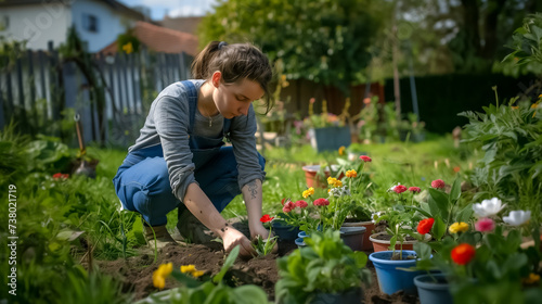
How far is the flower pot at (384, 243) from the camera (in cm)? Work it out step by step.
Edges: (369, 240), (431, 237)
Actual span: about 22.2 cm
Span in the image = sqrt((431 - 369)^2 + (240 - 237)^2) = 62 px
Focal length: about 500 px
Distance = focal length * actual span / span in the image = 500 * 22.2 / 62 = 179.0 cm
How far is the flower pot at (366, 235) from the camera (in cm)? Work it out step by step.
Edges: (342, 226), (375, 226)
Actual span: about 13.8 cm
Span in the image = 375 - 342 = 33 px
Distance = focal length * actual span / span in the image = 500 * 13.8 / 33 = 209.1 cm
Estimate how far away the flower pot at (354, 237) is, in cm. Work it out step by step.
Edges: (339, 230), (365, 230)
Actual span: about 10.0 cm
Span in the image = 365 - 339 = 26 px
Distance = focal length * actual span / span in the image = 500 * 10.0 / 26 = 192.3 cm
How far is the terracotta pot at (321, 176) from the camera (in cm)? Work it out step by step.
Edges: (304, 175), (343, 174)
Actual span: about 25.4 cm
Span in the image = sqrt((343 - 304)^2 + (175 - 174)^2) = 39 px
Distance = focal length * actual span / span in the image = 500 * 25.4 / 39 = 325.6 cm
